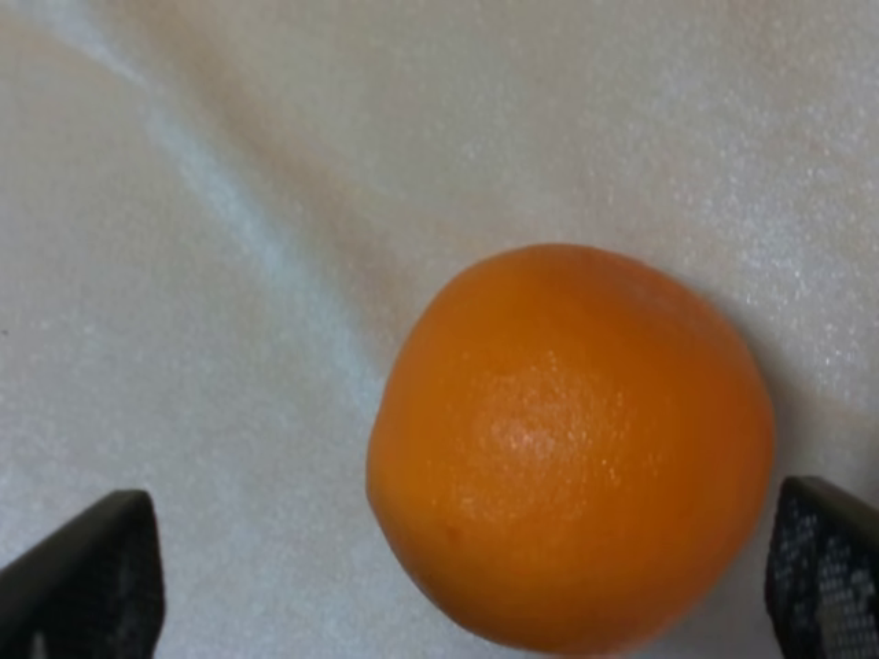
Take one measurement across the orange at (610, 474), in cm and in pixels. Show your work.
True size ≈ 7.1 cm
Opposite edges: (394, 366), (744, 541)
Apparent size = √((744 - 394)² + (541 - 366)²) = 391 px
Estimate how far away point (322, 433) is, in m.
0.213
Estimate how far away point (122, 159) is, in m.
0.197
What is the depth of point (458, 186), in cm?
19.3
